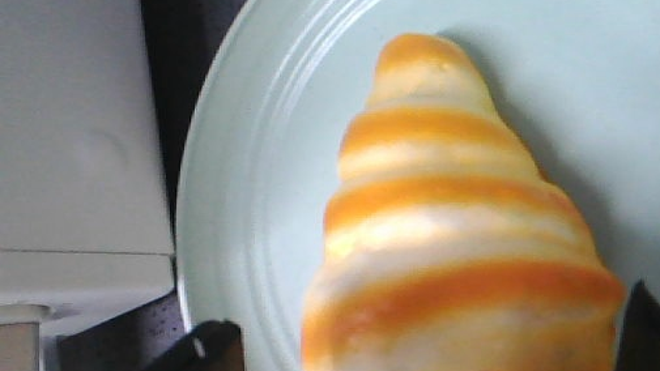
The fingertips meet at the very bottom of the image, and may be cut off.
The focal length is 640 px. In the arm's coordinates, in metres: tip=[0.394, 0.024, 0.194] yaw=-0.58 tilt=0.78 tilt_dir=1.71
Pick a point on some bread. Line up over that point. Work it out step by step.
Bread: at (458, 307)
Going straight down, the gripper lands at: (471, 359)
Gap right in the picture ≈ -0.001 m
Gap up in the picture ≈ 0.010 m
Picture right, in the arm's axes = (cos(yaw), sin(yaw)) = (cos(-0.58), sin(-0.58)) = (0.836, -0.548)
Picture up, in the arm's axes = (-sin(yaw), cos(yaw)) = (0.548, 0.836)
Move = gap right * picture right + gap up * picture up = -0.001 * (0.836, -0.548) + 0.010 * (0.548, 0.836) = (0.005, 0.009) m
Goal = tip + move = (0.394, 0.024) + (0.005, 0.009) = (0.399, 0.033) m
Length of the move = sqrt(0.005^2 + 0.009^2) = 0.010 m
Already lined up (within 0.02 m)? 0.010 < 0.02, so yes
